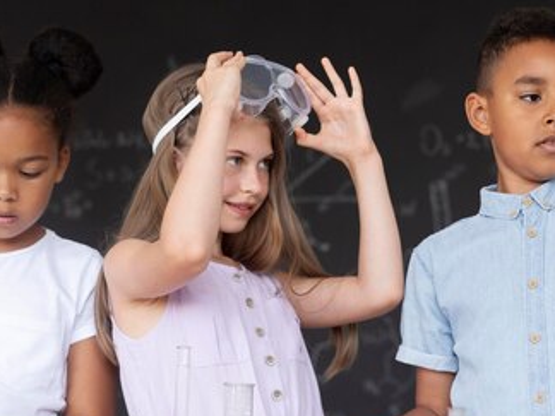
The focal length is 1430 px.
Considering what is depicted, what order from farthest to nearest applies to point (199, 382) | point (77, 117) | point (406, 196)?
point (406, 196) > point (77, 117) > point (199, 382)

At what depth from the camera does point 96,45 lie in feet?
15.2

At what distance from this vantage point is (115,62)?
4.61m

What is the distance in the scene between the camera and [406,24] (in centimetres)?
446

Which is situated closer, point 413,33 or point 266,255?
point 266,255

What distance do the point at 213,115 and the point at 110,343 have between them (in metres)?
0.53

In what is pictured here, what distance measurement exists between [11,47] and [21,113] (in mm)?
2290

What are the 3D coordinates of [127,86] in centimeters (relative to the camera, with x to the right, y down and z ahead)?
(-48, -39, 459)

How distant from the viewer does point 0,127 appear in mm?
2419

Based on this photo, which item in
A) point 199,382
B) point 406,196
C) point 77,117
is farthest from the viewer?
point 406,196

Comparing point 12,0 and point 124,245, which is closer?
point 124,245

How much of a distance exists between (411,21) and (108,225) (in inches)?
45.0

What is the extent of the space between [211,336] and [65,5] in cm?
275

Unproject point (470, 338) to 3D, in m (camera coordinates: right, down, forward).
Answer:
(0.31, 0.21, 2.24)

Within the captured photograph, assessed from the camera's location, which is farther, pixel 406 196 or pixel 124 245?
pixel 406 196

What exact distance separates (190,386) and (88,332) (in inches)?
26.6

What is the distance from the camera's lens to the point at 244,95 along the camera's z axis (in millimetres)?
2146

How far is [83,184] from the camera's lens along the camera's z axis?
4545 mm

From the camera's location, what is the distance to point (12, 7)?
472cm

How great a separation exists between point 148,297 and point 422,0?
2586 millimetres

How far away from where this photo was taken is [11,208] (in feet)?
7.82

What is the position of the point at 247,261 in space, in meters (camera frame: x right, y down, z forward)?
(-0.05, 0.09, 2.35)

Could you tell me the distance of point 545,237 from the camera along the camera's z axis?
7.41 feet
